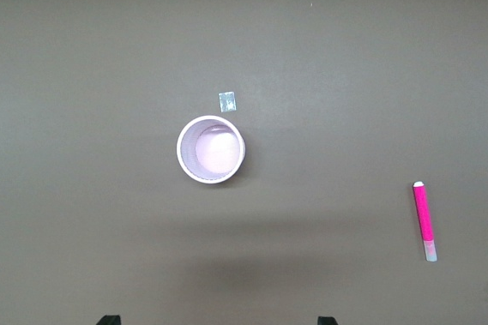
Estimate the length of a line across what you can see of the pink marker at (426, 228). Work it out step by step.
Actual span ≈ 13.2 cm
Edges: (418, 182), (432, 260)
Apparent span = √((432 − 418)² + (260 − 182)²) = 79 px
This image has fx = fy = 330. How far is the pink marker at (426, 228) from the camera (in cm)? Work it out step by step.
Depth = focal length × actual span / apparent span = 330 × 13.2 / 79 = 55.1 cm
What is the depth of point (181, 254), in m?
0.566
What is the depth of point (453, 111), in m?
0.507
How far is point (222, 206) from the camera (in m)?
0.550
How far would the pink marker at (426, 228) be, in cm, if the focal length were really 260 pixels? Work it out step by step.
Depth = focal length × actual span / apparent span = 260 × 13.2 / 79 = 43.4 cm
